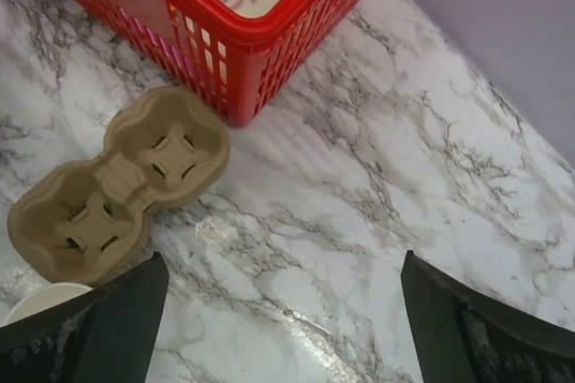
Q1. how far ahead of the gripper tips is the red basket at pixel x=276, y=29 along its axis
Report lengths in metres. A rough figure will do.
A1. That'd be 0.17 m.

